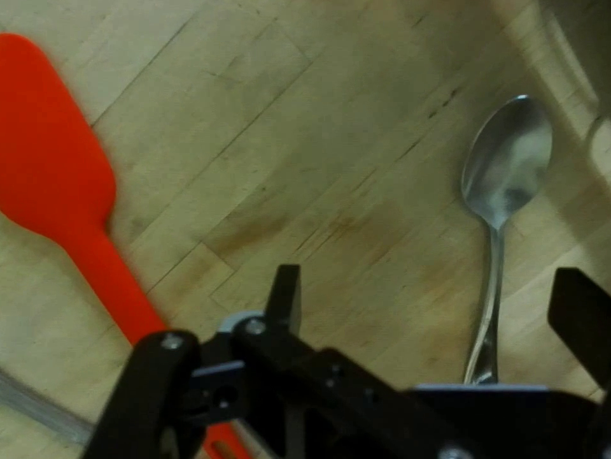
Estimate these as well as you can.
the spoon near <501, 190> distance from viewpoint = 21.7 cm
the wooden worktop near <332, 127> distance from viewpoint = 21.6 cm
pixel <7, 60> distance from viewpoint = 19.9 cm
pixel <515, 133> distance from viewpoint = 20.2 cm
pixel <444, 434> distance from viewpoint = 7.1 cm
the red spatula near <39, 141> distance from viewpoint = 21.1 cm
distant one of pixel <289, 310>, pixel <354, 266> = pixel <354, 266>
